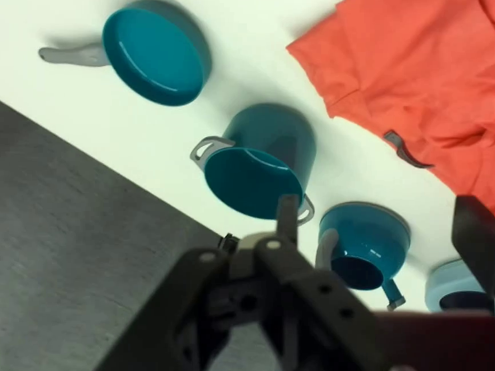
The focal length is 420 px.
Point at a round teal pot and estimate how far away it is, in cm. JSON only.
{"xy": [278, 131], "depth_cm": 45.1}
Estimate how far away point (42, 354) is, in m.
0.723
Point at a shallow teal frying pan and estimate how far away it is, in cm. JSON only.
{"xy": [155, 57], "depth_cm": 46.7}
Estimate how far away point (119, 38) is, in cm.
45.7
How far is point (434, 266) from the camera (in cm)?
61.4
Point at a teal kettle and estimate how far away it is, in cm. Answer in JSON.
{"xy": [378, 233], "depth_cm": 53.5}
